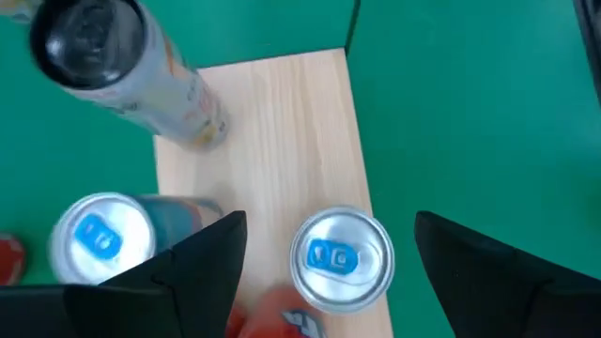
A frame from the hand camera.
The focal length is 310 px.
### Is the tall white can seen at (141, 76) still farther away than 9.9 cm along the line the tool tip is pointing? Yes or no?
no

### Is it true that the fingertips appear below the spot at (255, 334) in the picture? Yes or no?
No.

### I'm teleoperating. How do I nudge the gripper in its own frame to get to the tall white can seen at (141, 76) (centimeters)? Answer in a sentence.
It's 8.5 cm to the left, 4.9 cm up and 4.9 cm forward.

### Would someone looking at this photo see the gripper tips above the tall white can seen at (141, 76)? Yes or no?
No.

